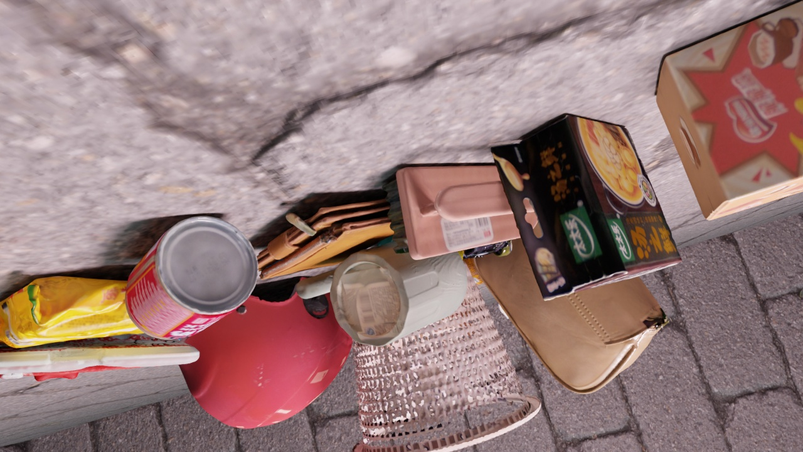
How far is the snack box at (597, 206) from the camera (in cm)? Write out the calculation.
Edge pixels: (559, 115), (618, 281)
Actual size parallel to the image plane ≈ 12.6 cm
Size in the image = √((618 - 559)² + (281 - 115)²) = 176 px
Focal length ≈ 580 px
Distance from the camera = focal length · actual size / size in the image = 580 · 12.6 / 176 = 41.5 cm
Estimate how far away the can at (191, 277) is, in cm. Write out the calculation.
Edge pixels: (128, 277), (257, 277)
Actual size parallel to the image plane ≈ 8.9 cm
Size in the image = 257 - 128 = 129 px
Distance from the camera = focal length · actual size / size in the image = 580 · 8.9 / 129 = 40.0 cm
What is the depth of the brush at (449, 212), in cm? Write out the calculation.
Edge pixels: (401, 218), (506, 195)
Actual size parallel to the image plane ≈ 8.0 cm
Size in the image = √((506 - 401)² + (218 - 195)²) = 107 px
Distance from the camera = focal length · actual size / size in the image = 580 · 8.0 / 107 = 43.4 cm
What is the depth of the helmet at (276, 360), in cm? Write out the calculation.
Edge pixels: (193, 396), (331, 304)
Actual size parallel to the image plane ≈ 20.7 cm
Size in the image = √((331 - 193)² + (396 - 304)²) = 166 px
Distance from the camera = focal length · actual size / size in the image = 580 · 20.7 / 166 = 72.3 cm
